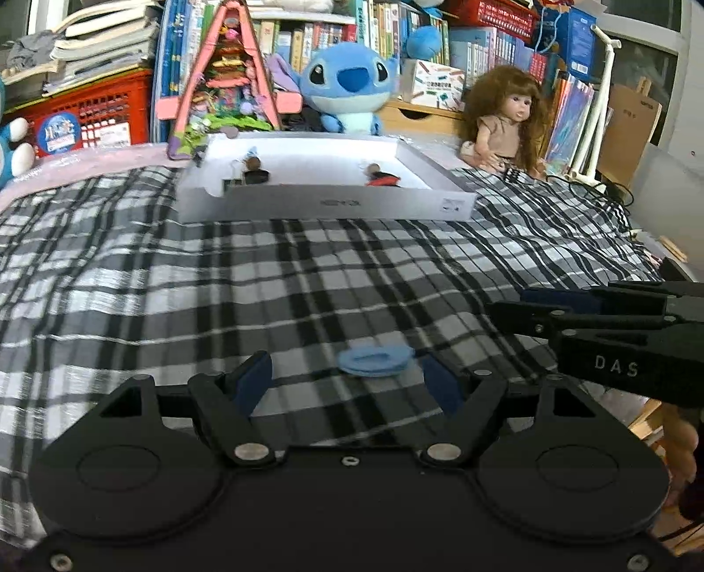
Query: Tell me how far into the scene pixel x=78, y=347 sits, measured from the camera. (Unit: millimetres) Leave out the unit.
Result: 137
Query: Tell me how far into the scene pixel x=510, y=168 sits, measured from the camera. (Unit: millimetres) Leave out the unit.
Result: 589
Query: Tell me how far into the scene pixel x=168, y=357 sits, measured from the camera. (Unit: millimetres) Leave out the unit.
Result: 159
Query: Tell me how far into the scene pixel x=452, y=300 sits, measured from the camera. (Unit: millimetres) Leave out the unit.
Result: 226
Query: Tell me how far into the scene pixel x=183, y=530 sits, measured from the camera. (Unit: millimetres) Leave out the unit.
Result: 35
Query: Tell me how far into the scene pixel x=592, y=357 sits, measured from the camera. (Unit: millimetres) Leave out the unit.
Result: 105
